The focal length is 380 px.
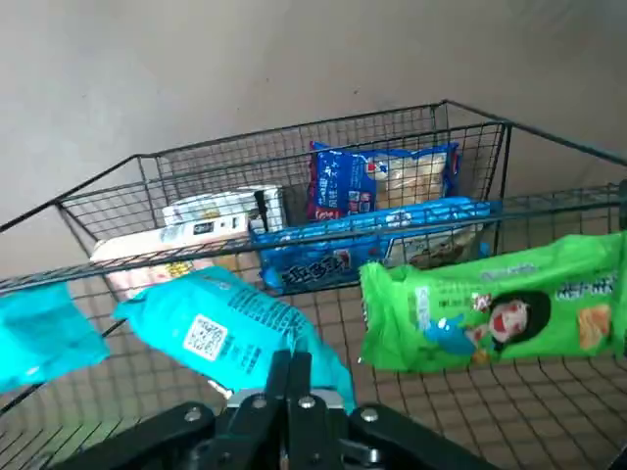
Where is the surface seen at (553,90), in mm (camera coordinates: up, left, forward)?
(194, -315, 498)

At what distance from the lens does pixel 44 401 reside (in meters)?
0.642

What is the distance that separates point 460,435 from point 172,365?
1.476 feet

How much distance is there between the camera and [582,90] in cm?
49.6

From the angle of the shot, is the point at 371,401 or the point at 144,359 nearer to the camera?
the point at 371,401

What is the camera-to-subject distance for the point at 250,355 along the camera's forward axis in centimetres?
15.2

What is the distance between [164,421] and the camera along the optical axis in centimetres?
10.0

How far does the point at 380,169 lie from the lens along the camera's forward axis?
1.545 ft

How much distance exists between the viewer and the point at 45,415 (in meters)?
0.646

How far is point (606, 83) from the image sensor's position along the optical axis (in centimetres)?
49.3

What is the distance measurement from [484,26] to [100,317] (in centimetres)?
70.4

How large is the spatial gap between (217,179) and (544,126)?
456mm

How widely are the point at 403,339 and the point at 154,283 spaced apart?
12.10 inches

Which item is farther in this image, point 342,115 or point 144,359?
point 144,359

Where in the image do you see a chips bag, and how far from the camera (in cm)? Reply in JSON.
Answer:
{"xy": [226, 328], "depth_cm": 15.8}

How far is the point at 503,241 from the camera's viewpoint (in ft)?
1.640

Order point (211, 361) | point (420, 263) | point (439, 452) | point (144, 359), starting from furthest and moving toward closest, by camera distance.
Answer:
point (144, 359)
point (420, 263)
point (211, 361)
point (439, 452)

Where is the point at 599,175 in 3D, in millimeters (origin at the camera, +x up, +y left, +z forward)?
(83, -389, 515)
